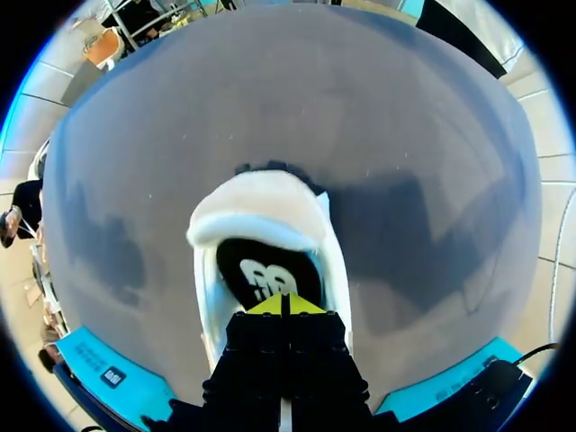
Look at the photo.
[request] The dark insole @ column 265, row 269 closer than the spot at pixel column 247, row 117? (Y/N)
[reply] Y
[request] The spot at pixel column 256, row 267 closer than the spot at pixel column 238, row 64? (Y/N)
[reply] Y
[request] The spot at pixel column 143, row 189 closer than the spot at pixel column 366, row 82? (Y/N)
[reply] N
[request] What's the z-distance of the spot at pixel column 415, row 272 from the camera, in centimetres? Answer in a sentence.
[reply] The spot at pixel column 415, row 272 lies at roughly 17.0 cm from the camera.
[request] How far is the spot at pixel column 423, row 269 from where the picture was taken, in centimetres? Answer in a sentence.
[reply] The spot at pixel column 423, row 269 lies at roughly 16.9 cm from the camera.
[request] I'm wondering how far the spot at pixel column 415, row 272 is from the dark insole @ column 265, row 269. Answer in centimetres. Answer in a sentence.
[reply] Measured in 3D, the distance from the dark insole @ column 265, row 269 to the spot at pixel column 415, row 272 is 17.3 cm.
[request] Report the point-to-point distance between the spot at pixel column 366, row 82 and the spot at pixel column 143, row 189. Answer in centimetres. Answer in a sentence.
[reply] The direct distance between the spot at pixel column 366, row 82 and the spot at pixel column 143, row 189 works out to 28.8 cm.
